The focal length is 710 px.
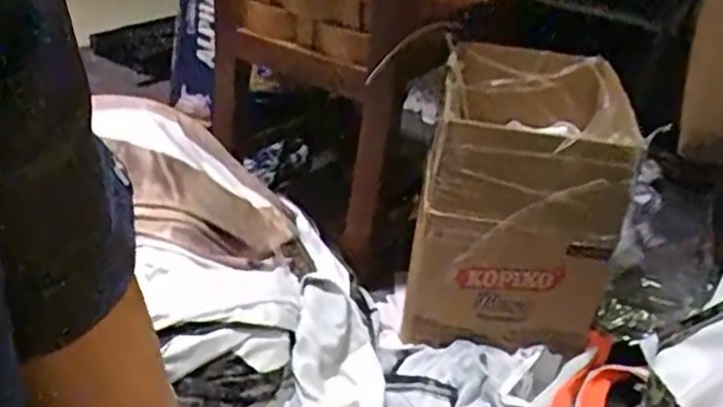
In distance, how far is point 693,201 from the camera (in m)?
1.273

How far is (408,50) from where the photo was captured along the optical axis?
1.114 metres

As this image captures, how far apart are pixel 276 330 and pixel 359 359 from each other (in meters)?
0.132

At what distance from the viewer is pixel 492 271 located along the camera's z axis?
937mm

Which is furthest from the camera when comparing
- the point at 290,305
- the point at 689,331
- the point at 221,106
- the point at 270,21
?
the point at 221,106

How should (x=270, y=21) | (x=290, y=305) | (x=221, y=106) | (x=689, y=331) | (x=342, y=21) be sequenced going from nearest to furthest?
(x=689, y=331)
(x=290, y=305)
(x=342, y=21)
(x=270, y=21)
(x=221, y=106)

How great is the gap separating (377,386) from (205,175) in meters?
0.380

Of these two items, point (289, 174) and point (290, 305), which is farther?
point (289, 174)

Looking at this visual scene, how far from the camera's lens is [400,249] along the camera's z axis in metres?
1.366

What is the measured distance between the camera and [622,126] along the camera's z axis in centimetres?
89.2

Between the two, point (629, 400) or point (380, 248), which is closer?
point (629, 400)

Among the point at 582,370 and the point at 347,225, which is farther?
the point at 347,225

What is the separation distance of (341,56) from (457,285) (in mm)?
359

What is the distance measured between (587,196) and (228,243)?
0.474 metres

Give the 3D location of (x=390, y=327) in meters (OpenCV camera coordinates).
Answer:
(0.045, 0.189, 1.092)

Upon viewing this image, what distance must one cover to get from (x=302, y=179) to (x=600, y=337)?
0.640 metres

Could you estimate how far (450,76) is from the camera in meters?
1.013

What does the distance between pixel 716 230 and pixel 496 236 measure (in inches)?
20.67

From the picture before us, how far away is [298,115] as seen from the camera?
1.409 meters

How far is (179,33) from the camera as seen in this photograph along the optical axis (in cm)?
140.1

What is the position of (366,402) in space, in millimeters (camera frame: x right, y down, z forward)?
(6, 248, 891)

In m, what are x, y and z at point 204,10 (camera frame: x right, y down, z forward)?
(-0.290, -0.356, 1.323)

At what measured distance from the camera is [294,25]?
1.064m
